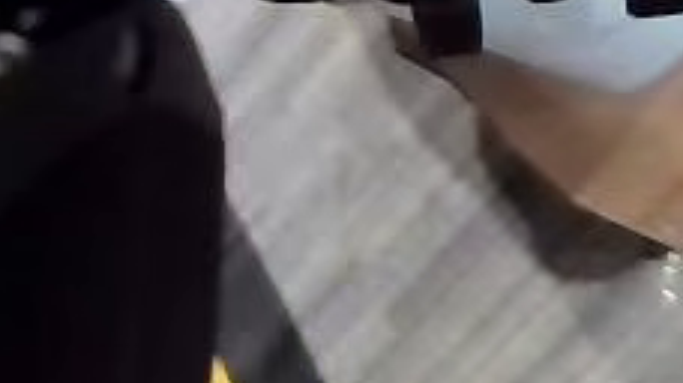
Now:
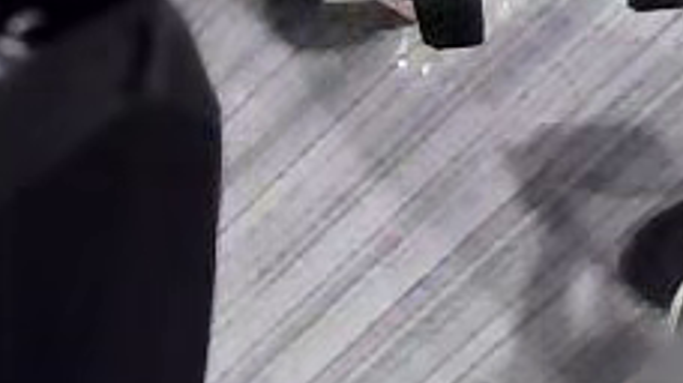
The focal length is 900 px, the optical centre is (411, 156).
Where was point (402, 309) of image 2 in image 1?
out of view
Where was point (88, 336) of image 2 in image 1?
on the gripper
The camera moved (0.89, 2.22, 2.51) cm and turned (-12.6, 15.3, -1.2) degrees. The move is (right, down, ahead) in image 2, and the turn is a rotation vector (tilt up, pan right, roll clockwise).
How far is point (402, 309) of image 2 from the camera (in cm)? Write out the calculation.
Match in image 1: out of view, so can't triangulate
Depth by eye ≈ 65.0 cm
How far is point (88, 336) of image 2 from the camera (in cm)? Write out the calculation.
Match in image 1: it moves with the camera, so can't triangulate
Depth by eye ≈ 5.1 cm
